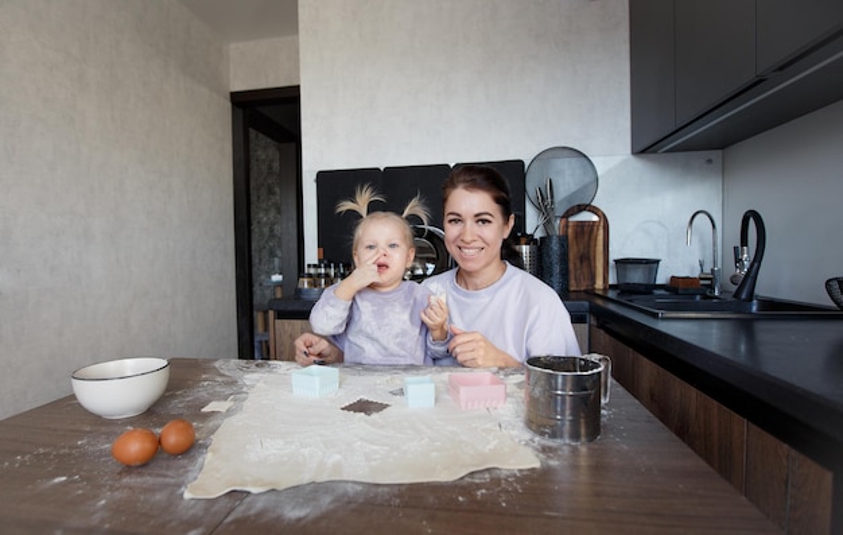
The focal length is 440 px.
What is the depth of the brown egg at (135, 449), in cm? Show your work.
Edges: (111, 447), (158, 447)
Actual span: about 6.4 cm
Apparent span = 158 - 111 = 47 px
Distance = focal length * actual span / apparent span = 440 * 6.4 / 47 = 59.9 cm
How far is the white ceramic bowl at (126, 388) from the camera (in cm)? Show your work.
Edges: (72, 390), (169, 377)
Actual span: about 16.4 cm
Apparent span = sqrt((169 - 72)^2 + (390 - 377)^2) = 98 px
Distance = focal length * actual span / apparent span = 440 * 16.4 / 98 = 73.6 cm
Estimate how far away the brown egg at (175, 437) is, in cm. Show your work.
Edges: (177, 418), (177, 455)
Actual span: about 5.1 cm
Apparent span = 455 - 418 = 37 px
Distance = focal length * actual span / apparent span = 440 * 5.1 / 37 = 60.6 cm
